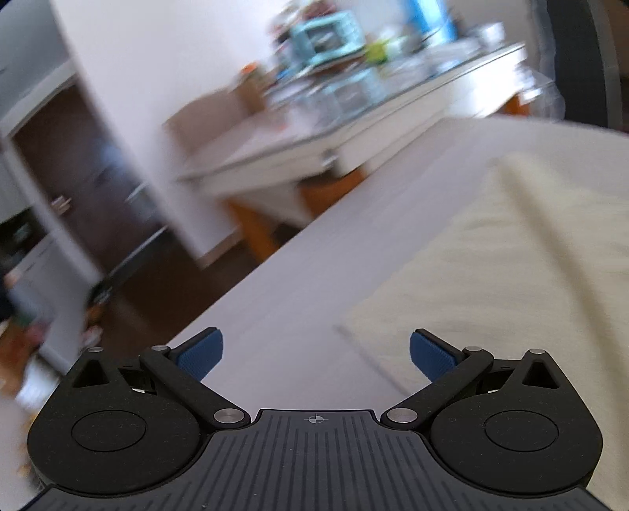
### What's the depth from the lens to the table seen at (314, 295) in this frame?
27.3 cm

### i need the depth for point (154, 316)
170.0 cm

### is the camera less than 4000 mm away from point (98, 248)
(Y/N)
Y

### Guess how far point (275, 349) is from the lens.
24.1 cm

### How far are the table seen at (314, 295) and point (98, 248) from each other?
334.6 cm

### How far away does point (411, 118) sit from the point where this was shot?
41.5 cm

